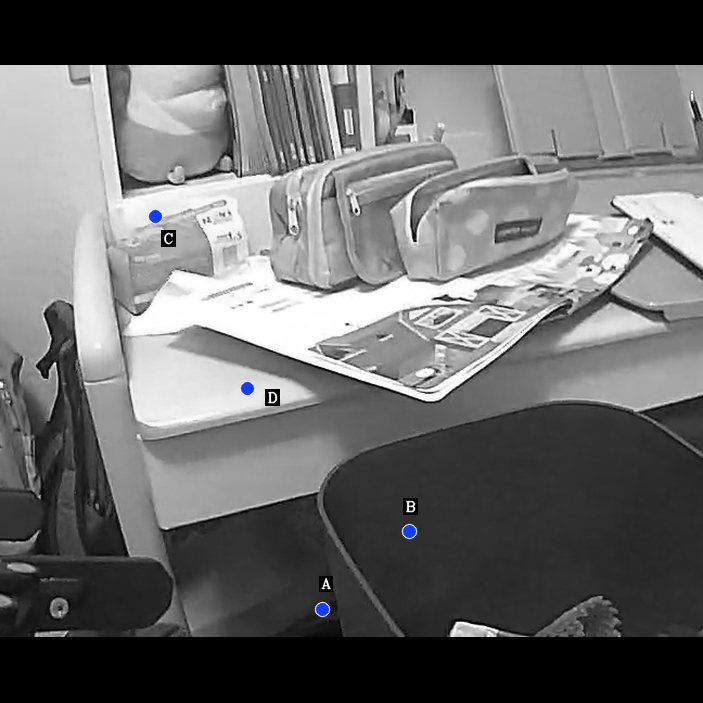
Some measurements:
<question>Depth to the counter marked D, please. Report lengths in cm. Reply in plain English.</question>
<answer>About 58.0 centimetres from the camera.</answer>
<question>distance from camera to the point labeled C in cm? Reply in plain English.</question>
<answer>Close to 80.4 centimetres.</answer>
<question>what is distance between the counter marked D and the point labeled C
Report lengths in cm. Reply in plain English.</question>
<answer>I'd say 30.6 centimetres.</answer>
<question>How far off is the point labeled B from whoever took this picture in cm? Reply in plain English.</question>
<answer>Its depth is about 49.9 centimetres.</answer>
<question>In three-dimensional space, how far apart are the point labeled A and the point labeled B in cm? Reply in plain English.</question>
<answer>Straight line: 61.1 centimetres.</answer>
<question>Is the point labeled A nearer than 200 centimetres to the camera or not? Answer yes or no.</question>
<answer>yes</answer>
